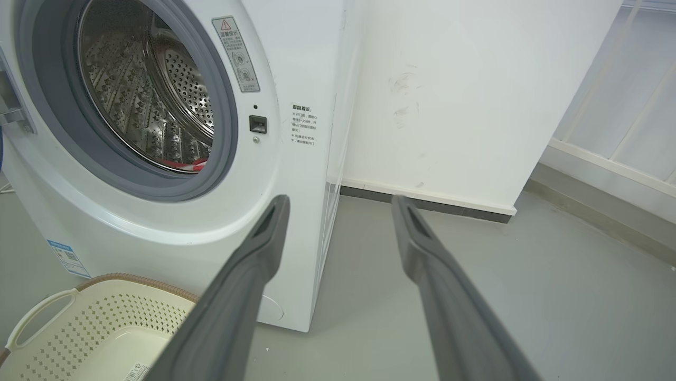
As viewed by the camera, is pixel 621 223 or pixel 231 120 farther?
pixel 621 223

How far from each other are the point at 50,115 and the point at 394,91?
0.804 meters

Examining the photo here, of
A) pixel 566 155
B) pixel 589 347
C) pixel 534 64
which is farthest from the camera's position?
pixel 566 155

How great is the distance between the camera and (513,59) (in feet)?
2.399

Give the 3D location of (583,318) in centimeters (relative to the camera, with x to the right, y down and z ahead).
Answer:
(69.0, 36.4, 68.6)

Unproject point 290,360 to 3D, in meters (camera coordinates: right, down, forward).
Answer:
(-0.095, 0.363, 0.539)

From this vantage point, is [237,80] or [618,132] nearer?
[237,80]

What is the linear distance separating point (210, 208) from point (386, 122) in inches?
25.69

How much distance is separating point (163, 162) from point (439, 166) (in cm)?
83.3

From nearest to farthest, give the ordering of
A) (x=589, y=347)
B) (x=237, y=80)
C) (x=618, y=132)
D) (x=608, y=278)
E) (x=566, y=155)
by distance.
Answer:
1. (x=237, y=80)
2. (x=589, y=347)
3. (x=608, y=278)
4. (x=618, y=132)
5. (x=566, y=155)

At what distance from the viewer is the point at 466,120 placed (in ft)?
2.763

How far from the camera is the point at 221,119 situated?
34.0 centimetres

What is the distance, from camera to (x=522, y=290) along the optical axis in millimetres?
749

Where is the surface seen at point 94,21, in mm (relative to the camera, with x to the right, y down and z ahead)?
(-423, -290, 432)

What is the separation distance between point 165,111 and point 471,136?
37.24 inches

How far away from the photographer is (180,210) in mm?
445

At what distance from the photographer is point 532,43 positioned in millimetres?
702

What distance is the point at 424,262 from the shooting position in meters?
0.082

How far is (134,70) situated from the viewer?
64.4 cm

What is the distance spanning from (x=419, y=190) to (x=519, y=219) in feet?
1.467

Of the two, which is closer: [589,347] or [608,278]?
[589,347]

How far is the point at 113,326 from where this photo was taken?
518 millimetres

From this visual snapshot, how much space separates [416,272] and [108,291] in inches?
25.35
